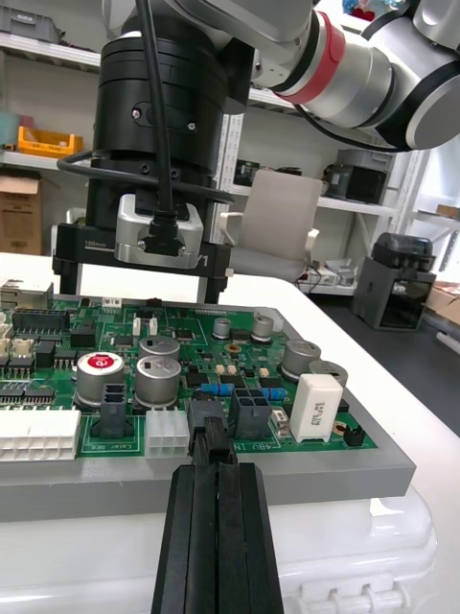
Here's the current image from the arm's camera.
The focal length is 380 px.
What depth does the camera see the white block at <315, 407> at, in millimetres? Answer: It's roughly 141 millimetres from the lens.
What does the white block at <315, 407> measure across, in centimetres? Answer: About 1.6 centimetres, judging by the image.
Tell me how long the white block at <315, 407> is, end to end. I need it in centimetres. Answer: It measures roughly 2.6 centimetres.
